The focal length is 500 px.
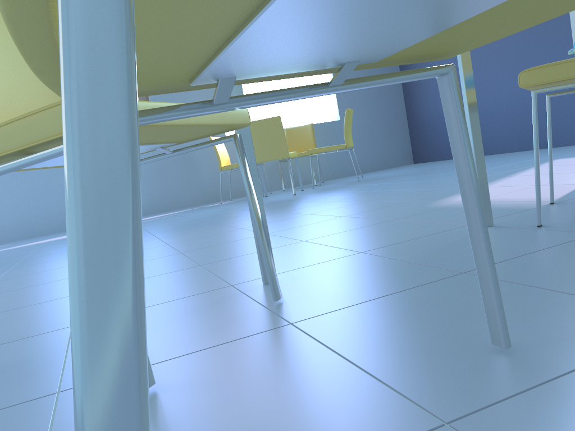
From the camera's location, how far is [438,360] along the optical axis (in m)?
0.58

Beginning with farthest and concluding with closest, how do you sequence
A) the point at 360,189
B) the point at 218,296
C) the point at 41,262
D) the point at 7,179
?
the point at 7,179 > the point at 360,189 > the point at 41,262 > the point at 218,296

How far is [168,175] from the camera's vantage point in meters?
5.48

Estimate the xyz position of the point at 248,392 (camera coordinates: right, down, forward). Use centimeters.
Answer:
(-5, 21, 58)

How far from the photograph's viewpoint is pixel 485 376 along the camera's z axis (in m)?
0.52

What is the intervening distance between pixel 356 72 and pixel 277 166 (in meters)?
1.60

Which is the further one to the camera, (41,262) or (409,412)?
(41,262)

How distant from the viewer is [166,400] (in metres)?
0.60

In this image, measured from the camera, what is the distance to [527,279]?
826 millimetres

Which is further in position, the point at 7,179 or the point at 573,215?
the point at 7,179

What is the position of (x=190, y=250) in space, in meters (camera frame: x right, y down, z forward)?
(-0.38, 0.14, 1.93)

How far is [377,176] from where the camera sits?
5.05m

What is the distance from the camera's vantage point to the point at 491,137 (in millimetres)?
5249

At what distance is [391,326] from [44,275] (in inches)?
64.9

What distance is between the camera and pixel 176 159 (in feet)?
18.1

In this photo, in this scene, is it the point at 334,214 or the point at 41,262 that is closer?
the point at 334,214

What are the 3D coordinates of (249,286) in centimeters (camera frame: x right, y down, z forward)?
(-9, 16, 113)

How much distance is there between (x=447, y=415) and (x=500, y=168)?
3.14 meters

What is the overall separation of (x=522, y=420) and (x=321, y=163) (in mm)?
5755

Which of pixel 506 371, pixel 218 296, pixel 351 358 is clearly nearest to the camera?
pixel 506 371

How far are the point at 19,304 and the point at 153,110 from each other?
1261 mm

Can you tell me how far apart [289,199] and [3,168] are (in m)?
3.23

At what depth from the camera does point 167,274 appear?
1.48m
